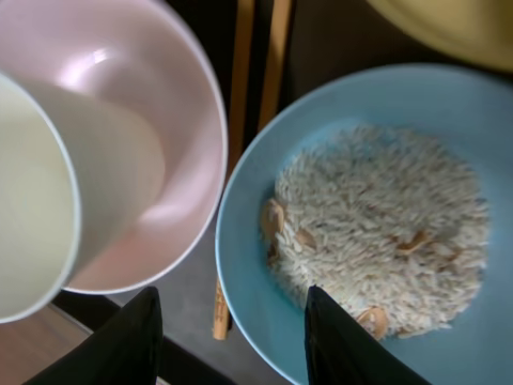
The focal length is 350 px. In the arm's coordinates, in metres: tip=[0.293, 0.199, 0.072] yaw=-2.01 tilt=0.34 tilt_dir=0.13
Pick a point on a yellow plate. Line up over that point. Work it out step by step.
Yellow plate: pixel (511, 35)
Spot straight below the gripper: (255, 250)
Error right in the image ≈ 0.097 m
Error up in the image ≈ 0.090 m
Image right, in the arm's axes = (cos(yaw), sin(yaw)) = (cos(-2.01), sin(-2.01)) = (-0.425, -0.905)
Image up, in the arm's axes = (-sin(yaw), cos(yaw)) = (0.905, -0.425)
Move = error right · image right + error up · image up = 0.097 · (-0.425, -0.905) + 0.090 · (0.905, -0.425) = (0.040, -0.126) m
Target = tip + move = (0.293, 0.199) + (0.040, -0.126) = (0.333, 0.073) m
Length of the move = √(0.040² + (-0.126)²) = 0.132 m
Lined up already (within 0.02 m)? 0.132 ≥ 0.02, so no
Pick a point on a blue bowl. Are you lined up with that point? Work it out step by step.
Blue bowl: pixel (506, 345)
Spot straight below the gripper: (255, 250)
Error right in the image ≈ 0.098 m
Error up in the image ≈ -0.029 m
Image right, in the arm's axes = (cos(yaw), sin(yaw)) = (cos(-2.01), sin(-2.01)) = (-0.425, -0.905)
Image up, in the arm's axes = (-sin(yaw), cos(yaw)) = (0.905, -0.425)
Move = error right · image right + error up · image up = 0.098 · (-0.425, -0.905) + (-0.029) · (0.905, -0.425) = (-0.068, -0.076) m
Target = tip + move = (0.293, 0.199) + (-0.068, -0.076) = (0.225, 0.123) m
Length of the move = √((-0.068)² + (-0.076)²) = 0.102 m
Lined up (within 0.02 m)? 0.102 ≥ 0.02, so no
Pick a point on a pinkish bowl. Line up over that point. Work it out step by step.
Pinkish bowl: pixel (114, 48)
Spot straight below the gripper: (255, 250)
Error right in the image ≈ -0.067 m
Error up in the image ≈ 0.090 m
Image right, in the arm's axes = (cos(yaw), sin(yaw)) = (cos(-2.01), sin(-2.01)) = (-0.425, -0.905)
Image up, in the arm's axes = (-sin(yaw), cos(yaw)) = (0.905, -0.425)
Move = error right · image right + error up · image up = -0.067 · (-0.425, -0.905) + 0.090 · (0.905, -0.425) = (0.110, 0.022) m
Target = tip + move = (0.293, 0.199) + (0.110, 0.022) = (0.403, 0.221) m
Length of the move = √(0.110² + 0.022²) = 0.112 m
Lined up already (within 0.02 m)? 0.112 ≥ 0.02, so no
